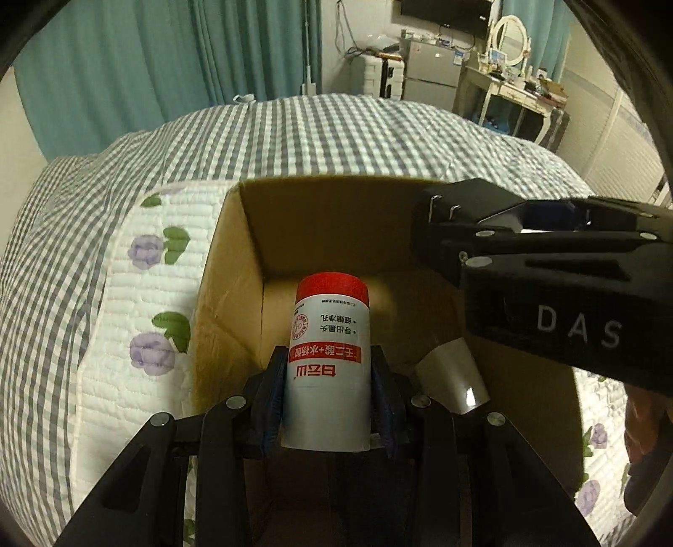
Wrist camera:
The spot at pixel (293, 74) has a depth from the camera of 148.8 centimeters.
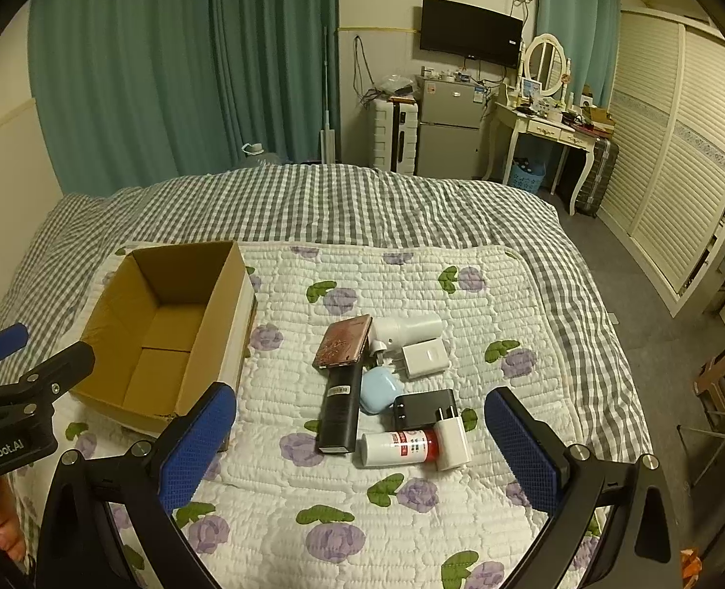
The spot at pixel (428, 99) has a depth from the camera of 150.2 centimeters.
